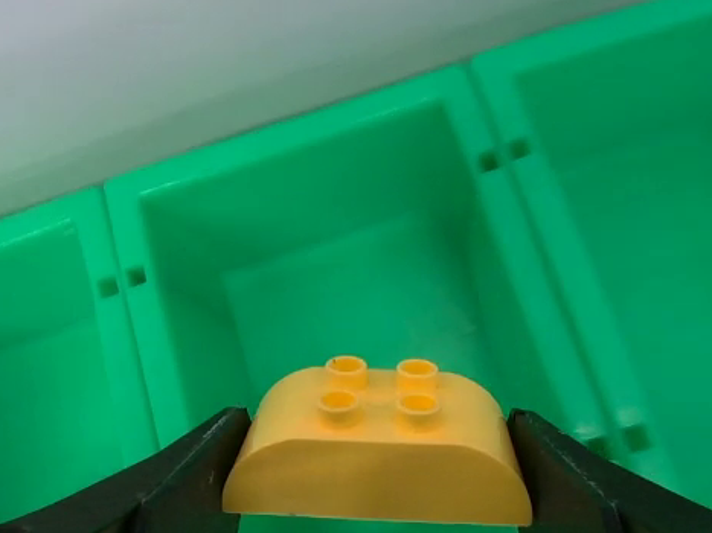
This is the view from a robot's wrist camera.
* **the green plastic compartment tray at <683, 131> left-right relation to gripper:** right
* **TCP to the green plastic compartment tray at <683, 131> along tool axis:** 14 centimetres
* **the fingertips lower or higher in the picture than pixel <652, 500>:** higher
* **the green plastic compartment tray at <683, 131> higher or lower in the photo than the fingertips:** higher
